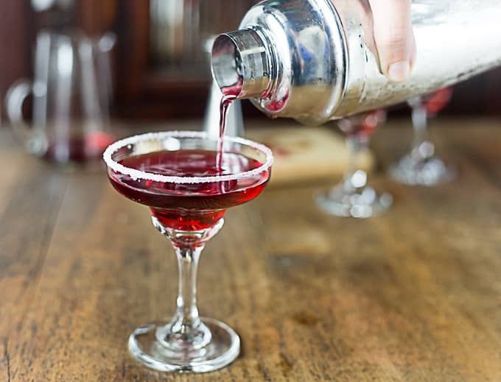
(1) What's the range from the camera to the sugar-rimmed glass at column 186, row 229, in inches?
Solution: around 31.9 inches
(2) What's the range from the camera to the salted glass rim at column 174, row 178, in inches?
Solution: around 29.8 inches
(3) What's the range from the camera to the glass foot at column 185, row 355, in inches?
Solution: around 32.6 inches
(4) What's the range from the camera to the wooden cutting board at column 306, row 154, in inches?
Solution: around 48.4 inches
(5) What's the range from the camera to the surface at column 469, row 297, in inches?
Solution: around 36.6 inches
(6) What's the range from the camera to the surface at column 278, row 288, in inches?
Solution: around 36.8 inches
